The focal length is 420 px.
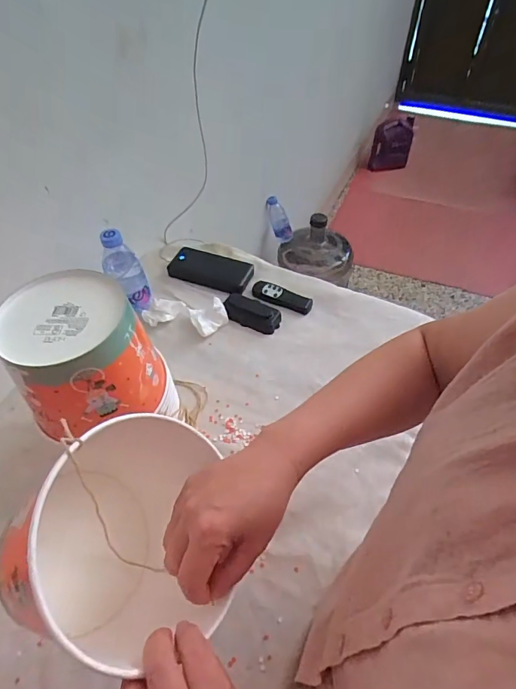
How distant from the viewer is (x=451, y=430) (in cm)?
27.8

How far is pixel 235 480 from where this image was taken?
0.316 metres

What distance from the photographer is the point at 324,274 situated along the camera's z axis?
1.487m

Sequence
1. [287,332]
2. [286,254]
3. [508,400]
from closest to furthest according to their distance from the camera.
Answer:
[508,400] < [287,332] < [286,254]

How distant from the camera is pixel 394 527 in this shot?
0.304 metres

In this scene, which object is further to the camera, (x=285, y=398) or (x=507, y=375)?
(x=285, y=398)

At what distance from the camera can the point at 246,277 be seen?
79.1 centimetres

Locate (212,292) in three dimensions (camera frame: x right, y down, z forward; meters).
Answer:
(-0.085, -0.099, 0.789)

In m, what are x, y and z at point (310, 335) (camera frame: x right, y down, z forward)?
(0.090, -0.017, 0.721)

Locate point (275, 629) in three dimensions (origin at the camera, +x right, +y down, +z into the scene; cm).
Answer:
(1.9, 30.4, 46.0)

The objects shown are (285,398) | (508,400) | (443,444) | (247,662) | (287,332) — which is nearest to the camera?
(508,400)

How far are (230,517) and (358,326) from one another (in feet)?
1.648

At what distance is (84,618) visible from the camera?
35.9 centimetres

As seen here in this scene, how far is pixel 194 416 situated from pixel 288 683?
0.329m

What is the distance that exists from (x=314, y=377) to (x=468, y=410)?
0.398 meters

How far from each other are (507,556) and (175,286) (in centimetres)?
68.5

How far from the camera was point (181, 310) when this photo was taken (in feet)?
2.443

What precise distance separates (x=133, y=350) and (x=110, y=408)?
6.6 centimetres

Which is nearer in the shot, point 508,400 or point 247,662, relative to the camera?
point 508,400

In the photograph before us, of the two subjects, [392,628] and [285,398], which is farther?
[285,398]

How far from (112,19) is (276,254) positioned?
991 mm

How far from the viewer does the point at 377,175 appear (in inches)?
104.31

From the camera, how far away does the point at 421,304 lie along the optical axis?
1.879m
